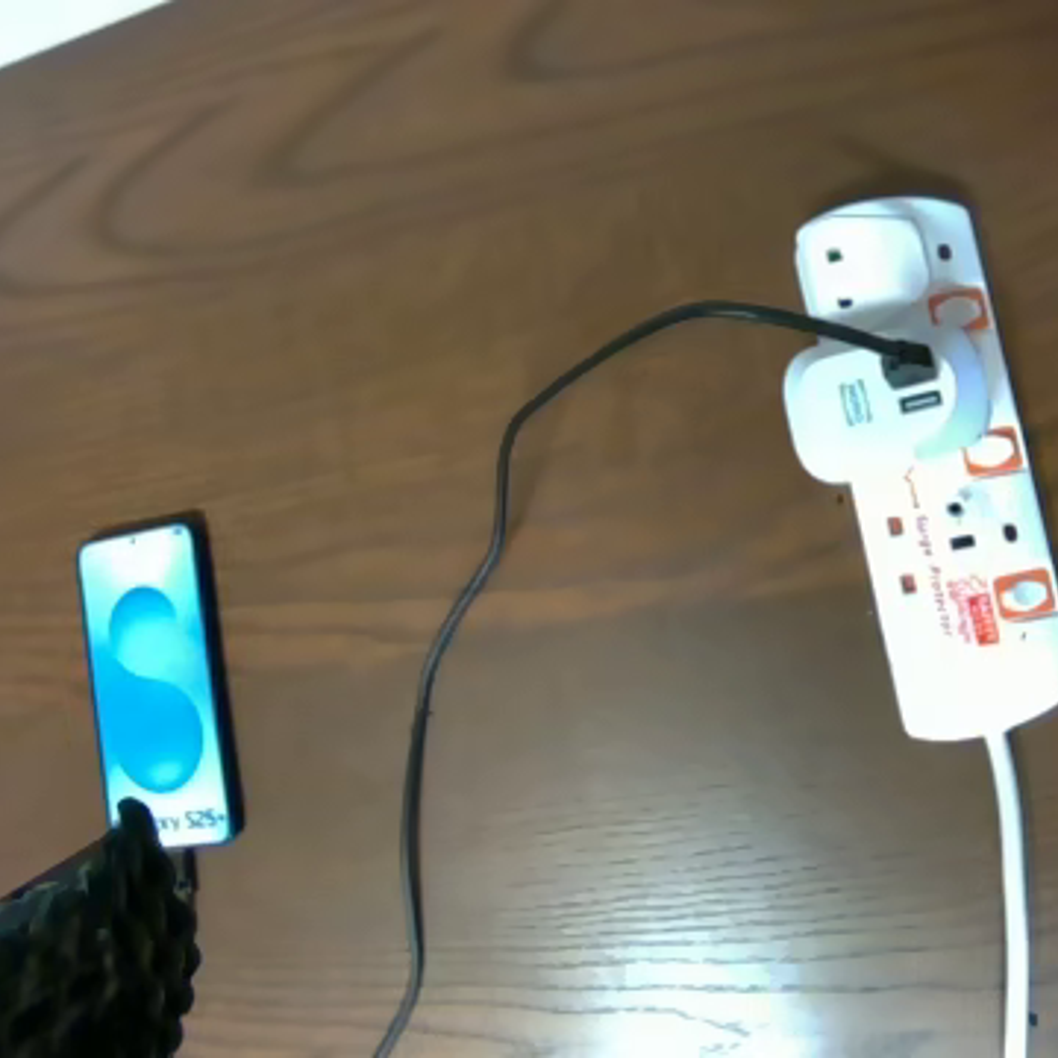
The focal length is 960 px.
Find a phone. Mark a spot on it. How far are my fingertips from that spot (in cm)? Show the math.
Where the fingertips would meet: at (618, 875), depth ≈ 9.5 cm
Phone: at (148, 592), depth ≈ 47.3 cm
Forward = object depth - fingertip depth = 47.3 - 9.5 = 37.8 cm
Right of the fingertips ≈ -23.5 cm
Down from the fingertips ≈ -0.1 cm
Total distance = sqrt(forward^2 + right^2 + down^2) = sqrt(37.8^2 + (-23.5)^2 + (-0.1)^2) = 44.5 cm
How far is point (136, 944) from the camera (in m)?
0.09
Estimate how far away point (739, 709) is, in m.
0.40
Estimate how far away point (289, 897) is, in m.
0.46
